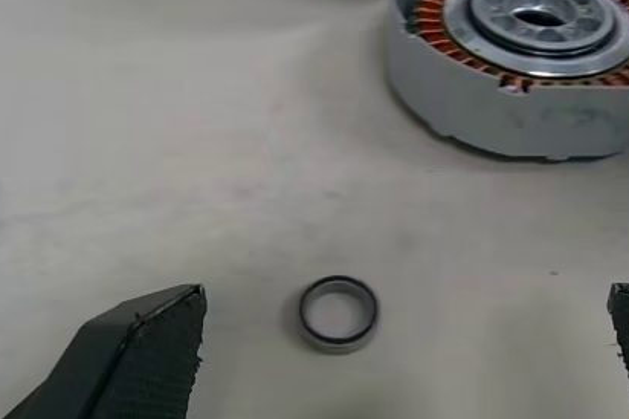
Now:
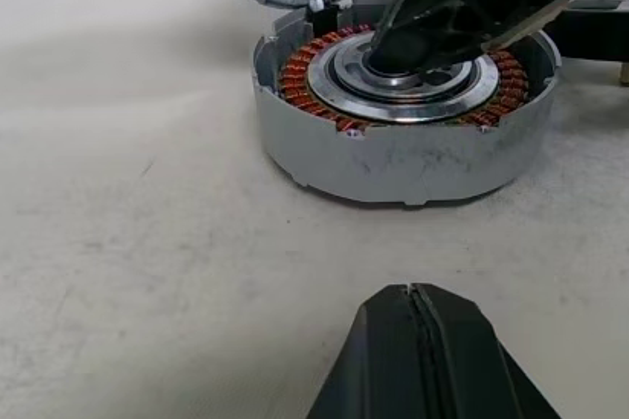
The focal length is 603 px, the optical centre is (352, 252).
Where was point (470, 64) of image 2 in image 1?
[612, 16]
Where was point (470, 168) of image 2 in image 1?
[618, 128]
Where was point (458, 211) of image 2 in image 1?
[593, 167]
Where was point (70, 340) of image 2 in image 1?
[245, 287]
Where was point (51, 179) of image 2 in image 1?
[182, 119]
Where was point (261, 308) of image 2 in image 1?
[423, 260]
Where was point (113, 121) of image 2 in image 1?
[230, 56]
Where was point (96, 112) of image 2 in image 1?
[210, 45]
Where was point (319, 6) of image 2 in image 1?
out of view
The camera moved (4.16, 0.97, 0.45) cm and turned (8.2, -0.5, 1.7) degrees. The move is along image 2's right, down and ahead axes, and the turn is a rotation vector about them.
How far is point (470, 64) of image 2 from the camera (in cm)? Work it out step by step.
In image 1: (612, 16)
Lens distortion: small
Without the rotation = (612, 16) rotated by (-8.2, 0.5, -1.7) degrees = (601, 103)
Parallax in x = 601 - 470 = 131 px
Pixels from centre = 601 - 352 = 249 px
Depth = (focal length * move right - pixels from centre * move ahead) / parallax = (603 * 4.16 - 249 * 0.45) / 131 = (2508.48 - 112.05) / 131 = 2396.43 / 131 = 18.3 cm
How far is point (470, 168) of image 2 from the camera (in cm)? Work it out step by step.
In image 1: (618, 128)
Lens distortion: small
Without the rotation = (618, 128) rotated by (-8.2, 0.5, -1.7) degrees = (617, 208)
Parallax in x = 617 - 470 = 147 px
Pixels from centre = 617 - 352 = 265 px
Depth = (focal length * move right - pixels from centre * move ahead) / parallax = (603 * 4.16 - 265 * 0.45) / 147 = (2508.48 - 119.25) / 147 = 2389.23 / 147 = 16.3 cm
